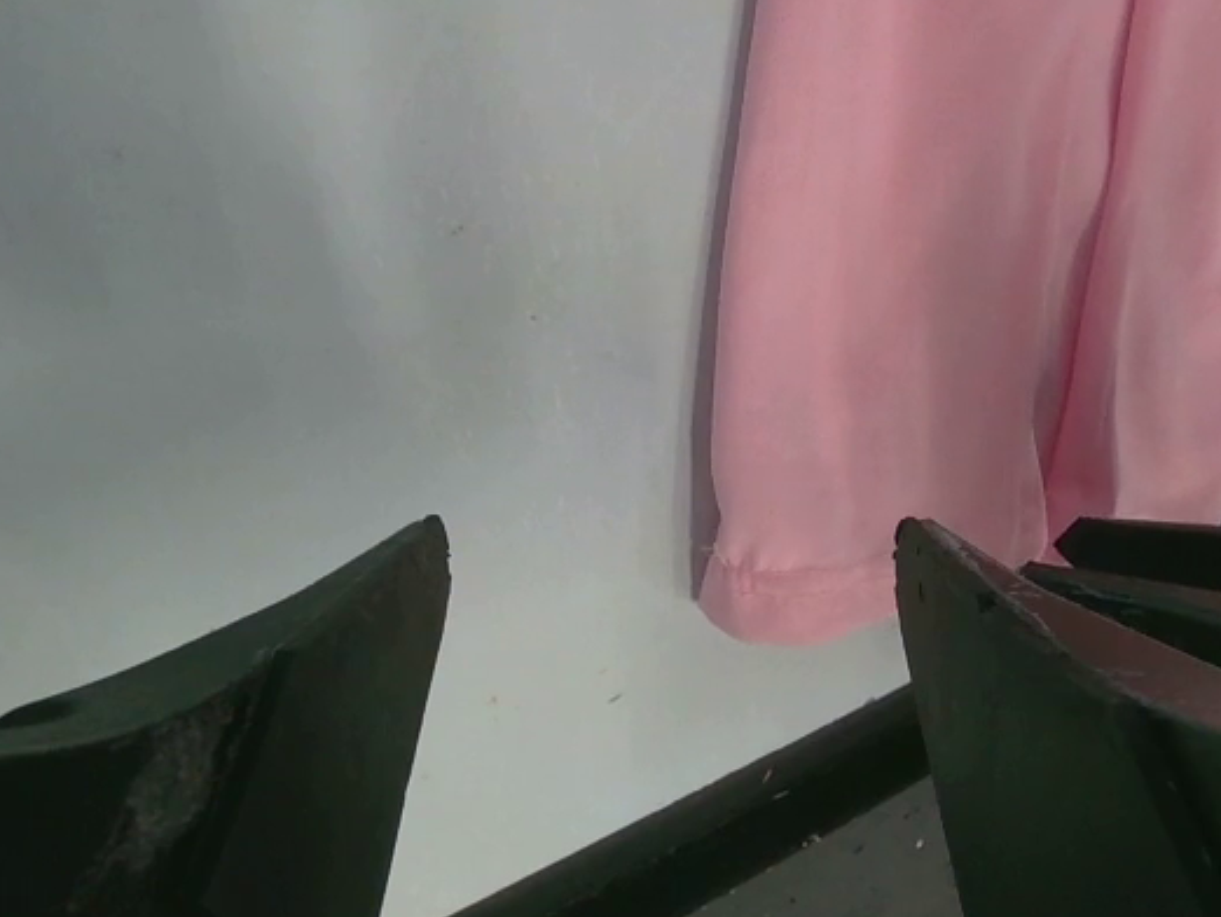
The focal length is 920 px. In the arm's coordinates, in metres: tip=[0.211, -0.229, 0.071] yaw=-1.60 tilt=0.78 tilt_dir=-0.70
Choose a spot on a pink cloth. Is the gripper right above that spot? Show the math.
Pink cloth: at (1035, 76)
Spot straight below the gripper: (514, 442)
Offset right in the picture ≈ 0.154 m
Offset up in the picture ≈ 0.081 m
Picture right, in the arm's axes = (cos(yaw), sin(yaw)) = (cos(-1.60), sin(-1.60)) = (-0.029, -1.000)
Picture up, in the arm's axes = (-sin(yaw), cos(yaw)) = (1.000, -0.029)
Move = offset right × picture right + offset up × picture up = 0.154 × (-0.029, -1.000) + 0.081 × (1.000, -0.029) = (0.077, -0.156) m
Goal = tip + move = (0.211, -0.229) + (0.077, -0.156) = (0.288, -0.385) m
Distance to move = √(0.077² + (-0.156)²) = 0.174 m
Lined up (within 0.02 m)? 0.174 ≥ 0.02, so no
